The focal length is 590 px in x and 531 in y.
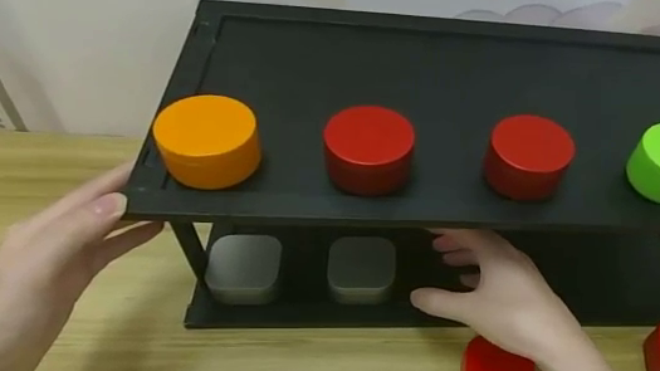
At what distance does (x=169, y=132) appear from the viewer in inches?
14.05

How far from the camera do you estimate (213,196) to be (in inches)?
14.91

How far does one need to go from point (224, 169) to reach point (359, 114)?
0.275 feet

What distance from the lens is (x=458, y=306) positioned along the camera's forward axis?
1.323ft

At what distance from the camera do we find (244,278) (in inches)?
19.68

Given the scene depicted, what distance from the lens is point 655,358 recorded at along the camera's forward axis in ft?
1.469

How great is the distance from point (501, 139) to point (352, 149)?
9.0cm

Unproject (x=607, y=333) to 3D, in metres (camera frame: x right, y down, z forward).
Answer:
(0.263, 0.161, 0.524)

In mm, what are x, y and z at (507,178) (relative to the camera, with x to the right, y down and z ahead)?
(114, -5, 368)

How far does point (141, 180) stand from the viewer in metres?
0.377

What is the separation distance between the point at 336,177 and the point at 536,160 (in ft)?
0.399

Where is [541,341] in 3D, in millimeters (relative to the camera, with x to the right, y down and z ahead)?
(133, 111, 356)

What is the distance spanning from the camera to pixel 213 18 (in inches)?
18.93

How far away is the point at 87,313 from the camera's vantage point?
0.529 metres

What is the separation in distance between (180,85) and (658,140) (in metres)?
0.321

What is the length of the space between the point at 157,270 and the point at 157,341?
0.239 ft

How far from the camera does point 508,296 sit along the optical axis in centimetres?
37.8
